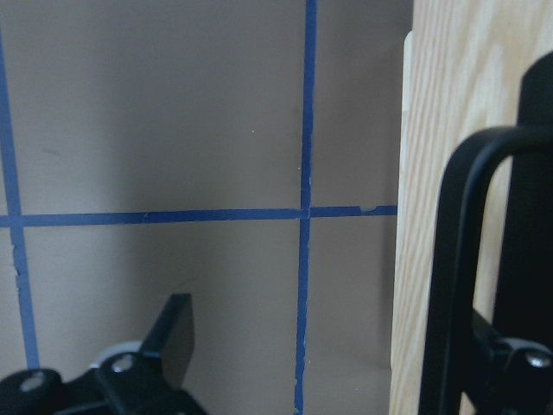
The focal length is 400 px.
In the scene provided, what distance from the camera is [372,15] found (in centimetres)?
35.0

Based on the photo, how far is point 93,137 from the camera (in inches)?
12.64

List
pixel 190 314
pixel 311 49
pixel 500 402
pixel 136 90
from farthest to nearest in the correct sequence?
pixel 311 49, pixel 136 90, pixel 190 314, pixel 500 402

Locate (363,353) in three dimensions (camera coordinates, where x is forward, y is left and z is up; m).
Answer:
(0.402, -0.085, -0.145)

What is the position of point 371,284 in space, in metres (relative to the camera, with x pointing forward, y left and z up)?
(0.391, -0.090, -0.073)

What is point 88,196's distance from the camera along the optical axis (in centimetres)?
32.7

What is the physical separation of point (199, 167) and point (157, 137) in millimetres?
41

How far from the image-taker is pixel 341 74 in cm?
35.2

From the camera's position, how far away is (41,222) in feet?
1.069

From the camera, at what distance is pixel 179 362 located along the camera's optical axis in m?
0.120

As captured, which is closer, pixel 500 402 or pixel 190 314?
pixel 500 402

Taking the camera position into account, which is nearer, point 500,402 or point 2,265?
point 500,402

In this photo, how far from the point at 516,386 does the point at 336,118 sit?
289mm

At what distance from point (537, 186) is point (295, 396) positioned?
332mm

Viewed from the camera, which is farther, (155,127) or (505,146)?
(155,127)

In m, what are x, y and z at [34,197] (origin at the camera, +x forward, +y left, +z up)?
(0.319, 0.195, 0.009)

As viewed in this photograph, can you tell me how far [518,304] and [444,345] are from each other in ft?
0.173

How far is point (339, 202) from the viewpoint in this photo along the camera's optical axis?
1.221 ft

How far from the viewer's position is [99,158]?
0.324m

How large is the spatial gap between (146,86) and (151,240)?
0.418 feet

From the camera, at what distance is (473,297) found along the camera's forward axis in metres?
0.109

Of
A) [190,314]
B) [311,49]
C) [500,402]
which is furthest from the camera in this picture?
[311,49]

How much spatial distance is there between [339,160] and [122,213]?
0.195 metres
